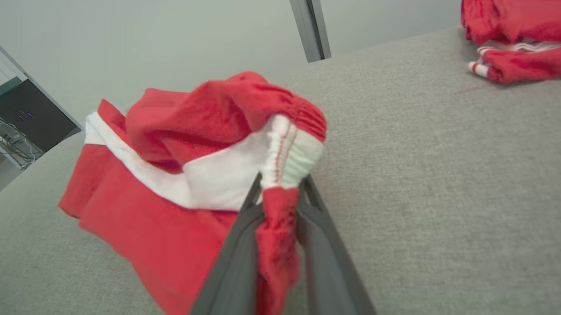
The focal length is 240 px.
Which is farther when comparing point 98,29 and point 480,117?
point 98,29

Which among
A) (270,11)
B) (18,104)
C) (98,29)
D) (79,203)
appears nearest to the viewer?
(79,203)

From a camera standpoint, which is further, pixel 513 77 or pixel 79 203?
pixel 79 203

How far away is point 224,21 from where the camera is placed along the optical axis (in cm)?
59.9

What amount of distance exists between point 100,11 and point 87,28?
81 millimetres

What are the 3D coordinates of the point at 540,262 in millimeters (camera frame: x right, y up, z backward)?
(113, -46, -96)

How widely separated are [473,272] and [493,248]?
1.6 cm

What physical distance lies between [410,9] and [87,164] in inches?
24.77

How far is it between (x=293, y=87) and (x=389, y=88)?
0.114 m

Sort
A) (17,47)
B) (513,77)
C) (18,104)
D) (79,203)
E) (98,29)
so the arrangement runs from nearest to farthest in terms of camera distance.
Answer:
(513,77) → (79,203) → (98,29) → (17,47) → (18,104)

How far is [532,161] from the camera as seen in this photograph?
0.126 m

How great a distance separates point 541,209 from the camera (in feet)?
0.357

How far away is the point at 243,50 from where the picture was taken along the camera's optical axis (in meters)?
0.642

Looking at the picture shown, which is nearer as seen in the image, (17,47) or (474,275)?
(474,275)

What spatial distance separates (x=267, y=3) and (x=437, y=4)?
1.199 feet

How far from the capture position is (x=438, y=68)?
8.64 inches

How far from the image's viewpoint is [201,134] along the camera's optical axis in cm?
10.9

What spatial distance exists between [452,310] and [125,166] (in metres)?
0.204

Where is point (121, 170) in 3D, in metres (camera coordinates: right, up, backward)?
(-0.116, -0.009, -0.175)

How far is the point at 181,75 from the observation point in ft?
2.405

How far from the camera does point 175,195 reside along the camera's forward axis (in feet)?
0.431

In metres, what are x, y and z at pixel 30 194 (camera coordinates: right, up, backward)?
(-0.367, -0.054, -0.344)

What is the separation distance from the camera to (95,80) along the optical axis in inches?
31.82
